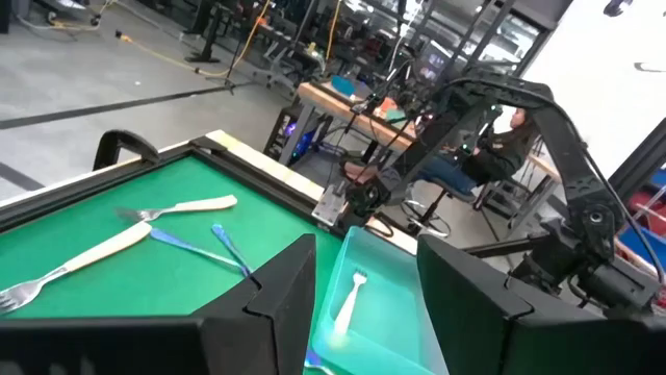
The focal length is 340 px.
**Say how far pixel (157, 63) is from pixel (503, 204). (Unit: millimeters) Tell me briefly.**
The 3D distance between pixel (157, 63) and pixel (503, 204) comes to 4313 mm.

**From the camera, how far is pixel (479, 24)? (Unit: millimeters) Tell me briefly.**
Pixel (479, 24) has a depth from the camera of 3993 mm.

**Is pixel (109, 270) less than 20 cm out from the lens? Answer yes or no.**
No.

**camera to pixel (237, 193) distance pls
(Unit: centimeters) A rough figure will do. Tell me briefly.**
Pixel (237, 193) appears at a camera distance of 65 cm.

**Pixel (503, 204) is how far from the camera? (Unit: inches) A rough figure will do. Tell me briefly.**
Pixel (503, 204) has a depth from the camera of 169 in.

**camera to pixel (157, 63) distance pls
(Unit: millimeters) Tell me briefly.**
In camera coordinates, pixel (157, 63) has a depth of 3426 mm.

